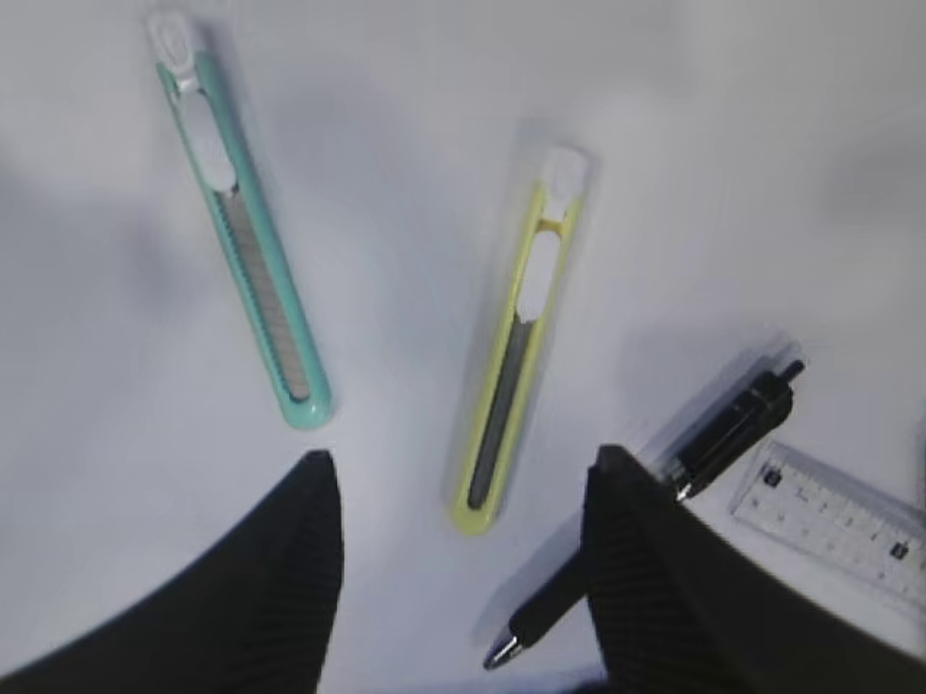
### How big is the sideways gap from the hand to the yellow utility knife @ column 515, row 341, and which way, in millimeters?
Seen from the wrist camera, the yellow utility knife @ column 515, row 341 is offset from the fingertips by 20 mm right.

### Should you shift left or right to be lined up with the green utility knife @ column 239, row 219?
In the photo, the green utility knife @ column 239, row 219 is found to the left of the gripper.

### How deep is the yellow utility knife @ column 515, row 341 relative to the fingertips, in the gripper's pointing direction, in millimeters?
Looking down the gripper's axis, the fingertips are behind the yellow utility knife @ column 515, row 341 by 103 mm.

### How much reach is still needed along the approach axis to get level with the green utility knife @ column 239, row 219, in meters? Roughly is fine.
Projected onto the approach axis, the distance from the fingertips to the green utility knife @ column 239, row 219 comes to 0.11 m.

